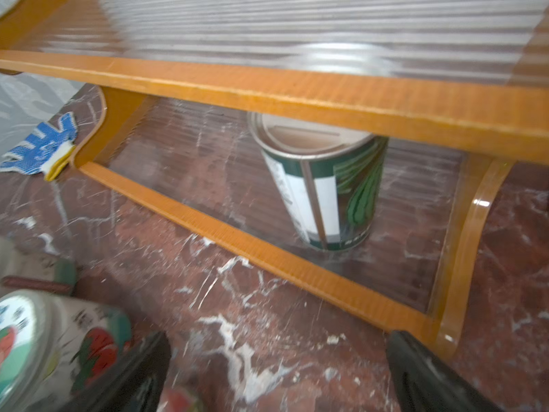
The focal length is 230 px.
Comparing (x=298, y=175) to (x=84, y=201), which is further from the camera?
(x=84, y=201)

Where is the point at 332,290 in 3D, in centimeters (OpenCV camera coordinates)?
(4.6, 6.1, 18.0)

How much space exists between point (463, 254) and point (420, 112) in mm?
128

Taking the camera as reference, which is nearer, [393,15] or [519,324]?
[393,15]

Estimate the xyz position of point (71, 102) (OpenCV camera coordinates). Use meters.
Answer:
(-0.459, -0.218, 0.530)

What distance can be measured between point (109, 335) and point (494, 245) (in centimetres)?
34.1

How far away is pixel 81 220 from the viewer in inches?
13.31

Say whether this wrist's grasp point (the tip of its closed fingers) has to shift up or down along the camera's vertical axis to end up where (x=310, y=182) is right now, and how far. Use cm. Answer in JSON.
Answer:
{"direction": "up", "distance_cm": 6.2}

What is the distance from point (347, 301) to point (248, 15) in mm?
198

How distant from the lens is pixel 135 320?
9.58 inches

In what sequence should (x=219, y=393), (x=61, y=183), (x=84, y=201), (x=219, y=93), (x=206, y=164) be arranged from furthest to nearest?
(x=61, y=183) → (x=84, y=201) → (x=206, y=164) → (x=219, y=393) → (x=219, y=93)

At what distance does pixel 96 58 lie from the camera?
0.166 metres

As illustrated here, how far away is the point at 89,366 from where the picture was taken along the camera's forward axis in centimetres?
19.3

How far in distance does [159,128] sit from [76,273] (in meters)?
0.226

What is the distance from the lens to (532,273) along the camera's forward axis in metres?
0.170

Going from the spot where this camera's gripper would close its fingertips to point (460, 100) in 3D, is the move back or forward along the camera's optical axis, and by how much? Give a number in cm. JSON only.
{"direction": "back", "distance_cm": 2.6}

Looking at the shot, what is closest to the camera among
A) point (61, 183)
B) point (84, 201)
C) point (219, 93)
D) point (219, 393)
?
point (219, 93)

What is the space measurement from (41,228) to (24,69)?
241mm

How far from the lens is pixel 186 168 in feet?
1.058

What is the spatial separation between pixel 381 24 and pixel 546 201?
203 mm

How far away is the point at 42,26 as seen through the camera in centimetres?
27.5

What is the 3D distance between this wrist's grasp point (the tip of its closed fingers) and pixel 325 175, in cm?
7.1

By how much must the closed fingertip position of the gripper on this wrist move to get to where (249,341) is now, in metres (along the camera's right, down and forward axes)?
(-0.024, 0.060, 0.109)

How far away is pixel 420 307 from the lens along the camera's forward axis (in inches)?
7.03

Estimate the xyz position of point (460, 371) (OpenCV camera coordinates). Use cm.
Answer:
(12.9, 10.7, 15.7)

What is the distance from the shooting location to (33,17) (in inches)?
10.84

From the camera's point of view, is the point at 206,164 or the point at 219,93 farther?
the point at 206,164
